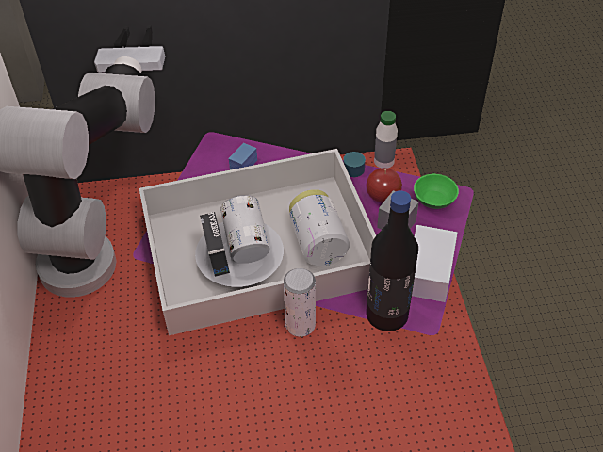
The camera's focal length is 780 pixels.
Query: What's the range from the camera to the bottle near (385, 140)? No need to be exact. Say it as you would aloud.
Result: One hundred fifty-nine centimetres
Query: Depth comparison between the jar near (317, 228) and point (132, 161): which is farther?
Result: Point (132, 161)
Query: nearer the camera? point (191, 238) or the can near (300, 301)
Result: The can near (300, 301)
Query: If I'm looking through this camera, how far away is point (173, 220)? No need to be exact. Say it as you would aloud.
Result: One hundred fifty-five centimetres
Query: Based on this photo, what's the distance between point (173, 220) and the can near (300, 301)? No need to be exact. Say it as you would aloud.
Result: Thirty-nine centimetres
Query: Compute the depth of point (329, 164) in camera coordinates. No need to be exact. Say it as you would aloud.
Result: One hundred sixty centimetres
Query: Is point (213, 262) or is point (341, 144) the farther one from the camera?
Result: Point (341, 144)
